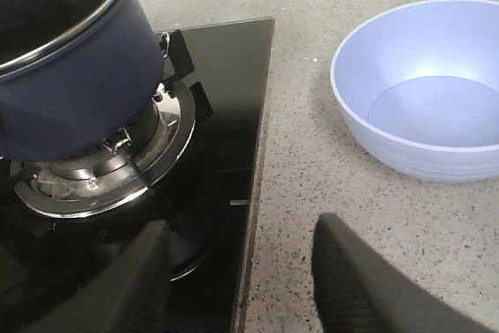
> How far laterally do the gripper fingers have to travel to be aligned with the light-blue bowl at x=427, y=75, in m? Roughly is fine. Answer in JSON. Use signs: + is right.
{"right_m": 0.15}
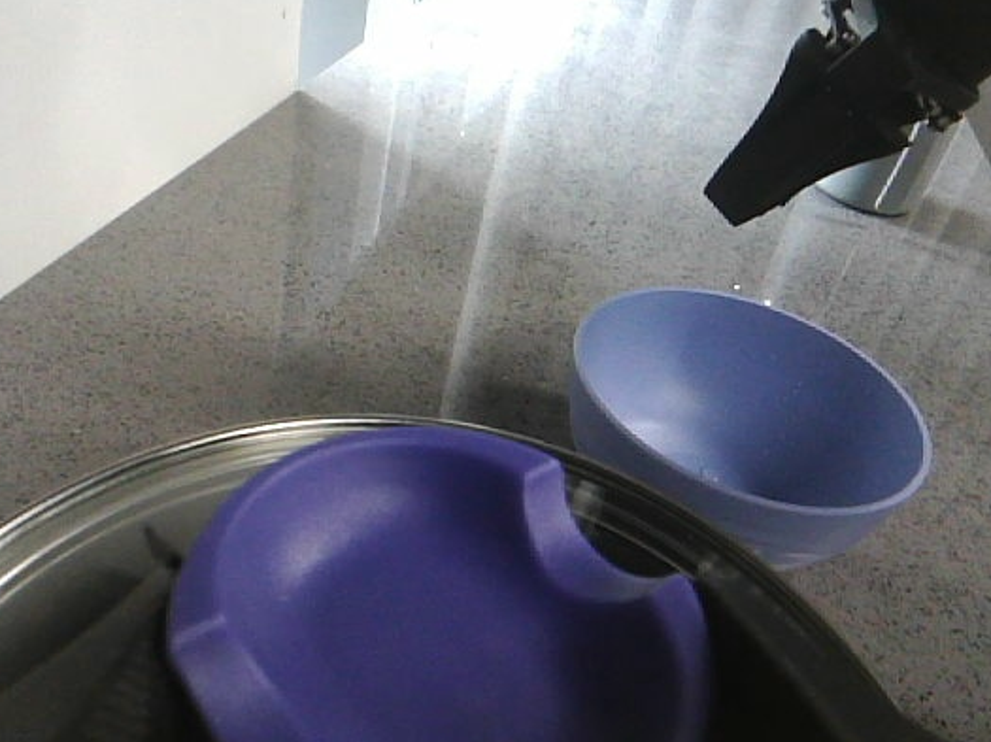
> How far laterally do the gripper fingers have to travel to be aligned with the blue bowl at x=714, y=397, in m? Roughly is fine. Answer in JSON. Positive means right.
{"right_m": 0.13}
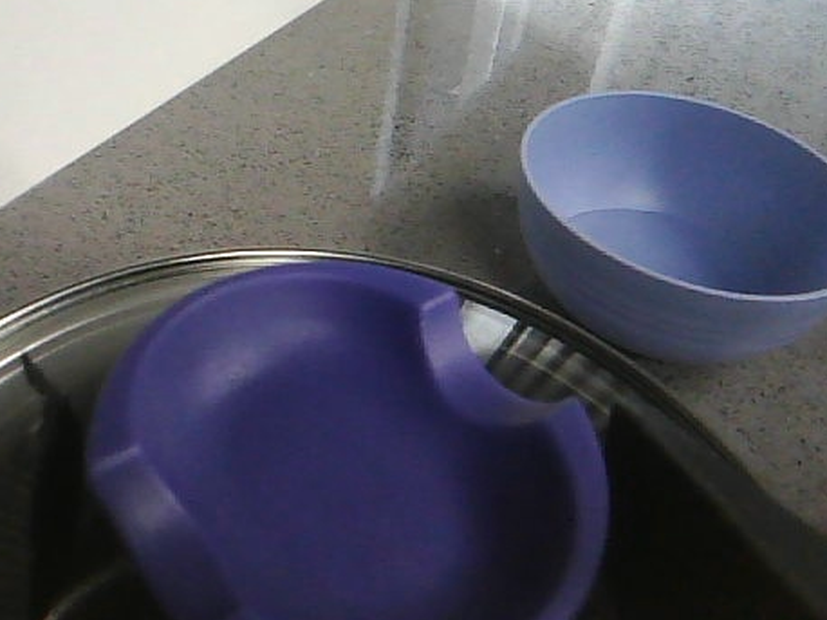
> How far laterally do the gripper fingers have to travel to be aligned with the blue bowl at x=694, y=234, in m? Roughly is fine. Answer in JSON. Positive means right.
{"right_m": 0.18}
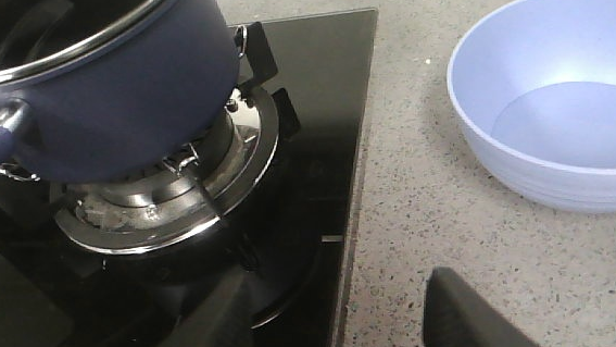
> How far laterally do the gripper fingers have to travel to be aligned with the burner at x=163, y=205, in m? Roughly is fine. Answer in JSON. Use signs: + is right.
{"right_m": -0.12}
